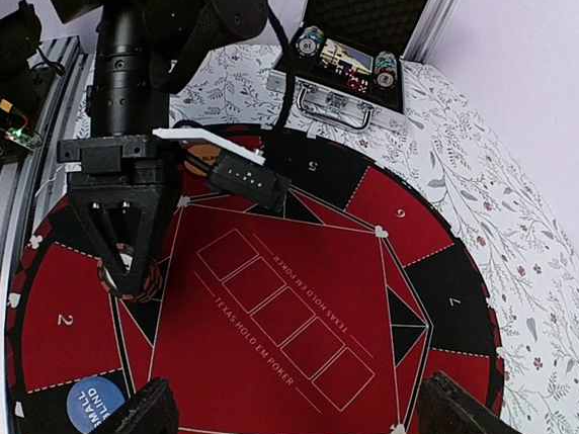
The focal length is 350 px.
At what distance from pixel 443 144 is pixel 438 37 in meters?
0.351

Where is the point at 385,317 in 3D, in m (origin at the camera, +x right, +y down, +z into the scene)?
(0.088, 0.093, 0.302)

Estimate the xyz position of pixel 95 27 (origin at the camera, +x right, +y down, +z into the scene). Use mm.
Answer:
(-345, -336, 482)

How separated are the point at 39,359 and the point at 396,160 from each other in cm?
45.6

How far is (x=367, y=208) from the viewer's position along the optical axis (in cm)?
37.6

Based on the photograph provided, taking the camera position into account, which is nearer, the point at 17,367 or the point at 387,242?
the point at 17,367

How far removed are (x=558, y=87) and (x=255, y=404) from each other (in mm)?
631

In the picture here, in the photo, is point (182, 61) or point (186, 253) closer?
point (182, 61)

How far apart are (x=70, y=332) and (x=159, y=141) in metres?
0.175

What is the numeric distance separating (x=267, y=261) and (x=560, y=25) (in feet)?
1.985

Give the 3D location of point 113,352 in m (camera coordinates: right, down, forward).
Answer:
(-0.137, 0.105, 0.230)

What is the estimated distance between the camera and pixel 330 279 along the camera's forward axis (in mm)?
314

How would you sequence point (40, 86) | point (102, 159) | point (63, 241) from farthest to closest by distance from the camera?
point (40, 86)
point (63, 241)
point (102, 159)

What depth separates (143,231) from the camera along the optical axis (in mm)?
198

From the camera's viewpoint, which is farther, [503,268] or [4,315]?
[503,268]

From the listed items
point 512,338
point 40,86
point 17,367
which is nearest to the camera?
point 17,367

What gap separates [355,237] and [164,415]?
28.6 cm

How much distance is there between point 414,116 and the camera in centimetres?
52.7

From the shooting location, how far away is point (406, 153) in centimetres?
46.0

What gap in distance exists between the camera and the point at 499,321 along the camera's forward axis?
1.074 feet

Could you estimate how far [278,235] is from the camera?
0.330 metres

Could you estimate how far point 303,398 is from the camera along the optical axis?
0.801 feet

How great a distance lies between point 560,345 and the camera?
324 millimetres
